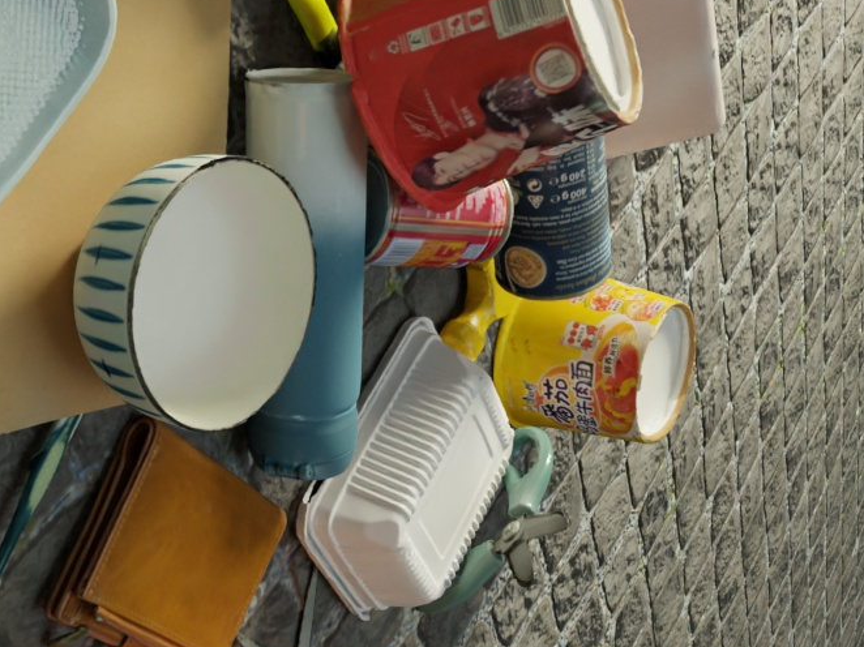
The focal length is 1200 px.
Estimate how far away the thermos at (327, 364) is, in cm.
63.0
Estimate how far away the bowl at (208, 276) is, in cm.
51.5
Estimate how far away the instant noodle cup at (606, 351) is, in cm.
90.5
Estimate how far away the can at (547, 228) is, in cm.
74.8
